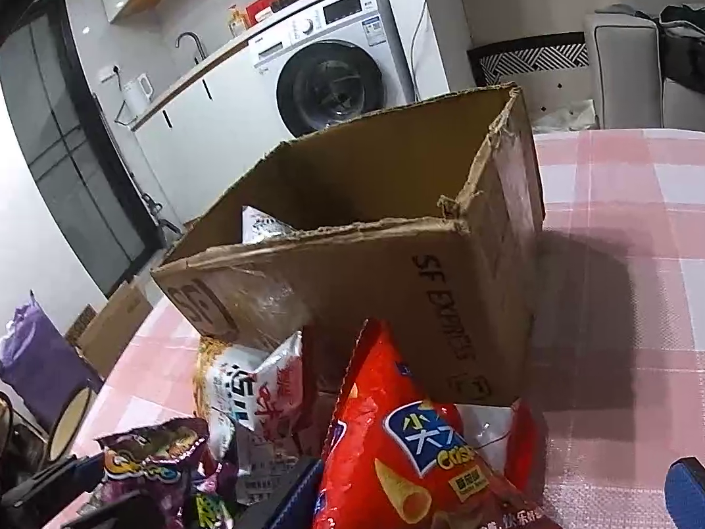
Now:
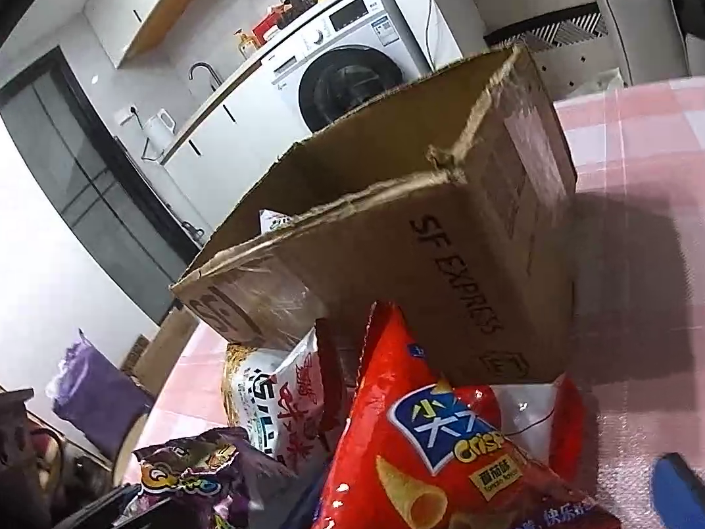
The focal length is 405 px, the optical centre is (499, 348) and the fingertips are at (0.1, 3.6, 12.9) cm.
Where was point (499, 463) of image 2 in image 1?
[471, 472]
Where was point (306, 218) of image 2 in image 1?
[313, 235]
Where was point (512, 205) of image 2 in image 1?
[497, 250]
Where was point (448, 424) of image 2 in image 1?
[432, 435]
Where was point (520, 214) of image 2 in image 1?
[502, 257]
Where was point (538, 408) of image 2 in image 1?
[497, 428]
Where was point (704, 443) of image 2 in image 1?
[638, 469]
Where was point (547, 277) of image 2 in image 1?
[514, 312]
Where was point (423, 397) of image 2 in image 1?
[411, 411]
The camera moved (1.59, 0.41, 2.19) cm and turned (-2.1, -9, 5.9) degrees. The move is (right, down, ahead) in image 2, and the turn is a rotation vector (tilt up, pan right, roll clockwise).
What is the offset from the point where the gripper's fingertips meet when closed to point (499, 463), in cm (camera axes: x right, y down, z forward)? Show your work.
In image 1: (471, 472)
Lens distortion: small
With the camera's turn undone = (471, 472) rotated by (2.1, 9, -5.9) degrees = (547, 455)
Parallax in x = 547 - 499 = 48 px
Pixels from centre = 547 - 499 = 48 px
Depth = (focal length · move right - pixels from centre · move ahead) / parallax = (405 · 1.59 - 48 · 2.19) / 48 = (643.95 - 105.12) / 48 = 538.83 / 48 = 11.2 cm
Right of the camera = (x - centre x) · depth / focal length = (499 - 499) · 11.2 / 405 = 0.0 cm
Down from the camera = (y - centre y) · depth / focal length = (463 - 348) · 11.2 / 405 = 3.2 cm
Offset = (right, down, depth) - fingertips = (0.0, 3.2, 11.2) - (0.1, 3.6, 12.9) = (-0.1, -0.4, -1.7) cm
Between the fingers? yes
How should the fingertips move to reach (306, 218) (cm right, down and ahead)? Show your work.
In image 1: (313, 235)
Lens distortion: noticeable, but triangulation still works here
With the camera's turn undone = (313, 235) rotated by (2.1, 9, -5.9) degrees = (373, 242)
Parallax in x = 373 - 306 = 67 px
Pixels from centre = 373 - 499 = -126 px
Depth = (focal length · move right - pixels from centre · move ahead) / parallax = (405 · 1.59 - (-126) · 2.19) / 67 = (643.95 - (-275.94)) / 67 = 919.89 / 67 = 13.7 cm
Right of the camera ≈ -7.4 cm
Down from the camera ≈ -5.0 cm
Offset = (right, down, depth) - fingertips = (-7.4, -5.0, 13.7) - (0.1, 3.6, 12.9) = (-7.5, -8.6, 0.8) cm
Between the fingers? no
